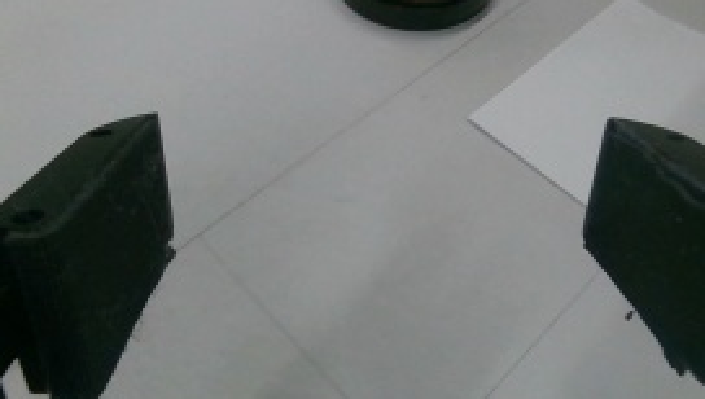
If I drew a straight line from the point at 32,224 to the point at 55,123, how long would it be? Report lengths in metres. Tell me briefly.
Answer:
Approximately 0.142 meters.
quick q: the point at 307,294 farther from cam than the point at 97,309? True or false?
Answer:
True.
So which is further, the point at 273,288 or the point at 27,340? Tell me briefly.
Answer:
I'd go with the point at 273,288.
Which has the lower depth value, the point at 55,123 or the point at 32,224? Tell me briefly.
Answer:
The point at 32,224 is closer.
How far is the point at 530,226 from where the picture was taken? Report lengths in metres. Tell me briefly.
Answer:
0.175 meters from the camera.
